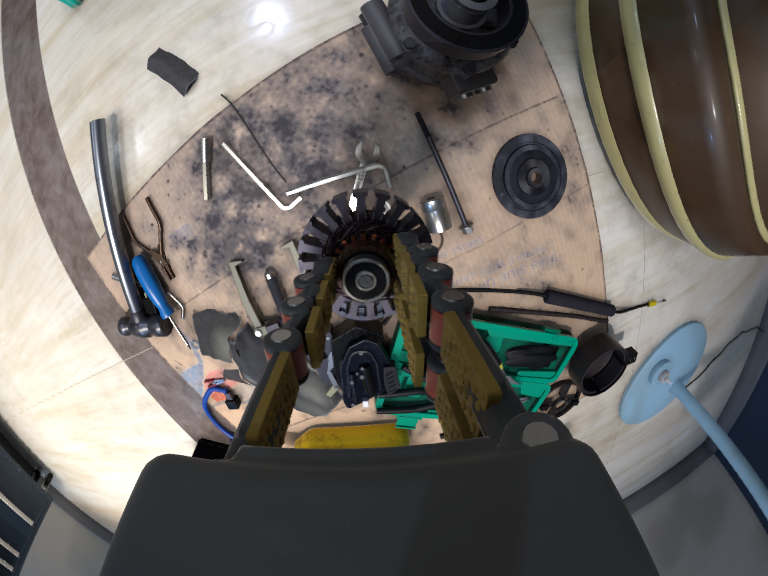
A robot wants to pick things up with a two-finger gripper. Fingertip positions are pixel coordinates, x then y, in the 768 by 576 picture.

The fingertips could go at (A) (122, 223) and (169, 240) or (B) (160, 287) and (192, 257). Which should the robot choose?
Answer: A

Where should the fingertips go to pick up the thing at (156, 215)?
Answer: [[130, 243], [168, 214]]

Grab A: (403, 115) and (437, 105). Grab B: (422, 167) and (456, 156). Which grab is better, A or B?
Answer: B

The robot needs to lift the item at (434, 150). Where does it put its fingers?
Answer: [[435, 187], [458, 176]]

